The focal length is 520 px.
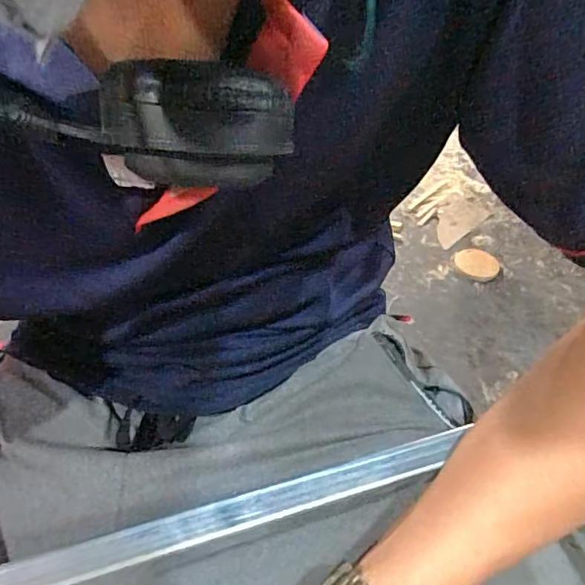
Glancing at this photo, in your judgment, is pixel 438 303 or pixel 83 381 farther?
pixel 438 303

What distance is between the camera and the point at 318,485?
0.283m

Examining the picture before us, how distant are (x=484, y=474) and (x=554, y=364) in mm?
73

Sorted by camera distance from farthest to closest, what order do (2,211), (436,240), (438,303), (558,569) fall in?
1. (436,240)
2. (438,303)
3. (558,569)
4. (2,211)

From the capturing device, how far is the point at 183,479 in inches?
14.30

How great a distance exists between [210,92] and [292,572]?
294mm

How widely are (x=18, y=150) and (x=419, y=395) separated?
0.295 meters

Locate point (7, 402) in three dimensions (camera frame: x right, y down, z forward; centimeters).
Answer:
(-22.2, 8.6, 40.4)

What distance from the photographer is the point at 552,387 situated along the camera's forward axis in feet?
0.893

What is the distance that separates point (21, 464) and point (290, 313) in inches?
8.83

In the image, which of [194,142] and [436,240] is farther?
[436,240]

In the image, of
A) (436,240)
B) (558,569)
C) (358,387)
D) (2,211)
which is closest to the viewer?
(2,211)

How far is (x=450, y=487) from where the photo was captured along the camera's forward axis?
273mm

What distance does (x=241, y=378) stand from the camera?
417 millimetres

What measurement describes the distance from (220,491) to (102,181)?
223 millimetres

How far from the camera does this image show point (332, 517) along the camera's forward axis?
0.344m

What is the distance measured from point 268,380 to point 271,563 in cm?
13.4

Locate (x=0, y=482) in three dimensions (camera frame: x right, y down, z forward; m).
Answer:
(-0.207, 0.134, 0.368)

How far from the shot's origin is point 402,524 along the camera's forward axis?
27.3cm

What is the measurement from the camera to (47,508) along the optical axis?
1.183ft

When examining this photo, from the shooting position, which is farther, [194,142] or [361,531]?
[361,531]

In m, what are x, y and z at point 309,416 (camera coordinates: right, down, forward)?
(0.013, 0.090, 0.378)

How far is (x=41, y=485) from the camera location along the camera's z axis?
14.44 inches
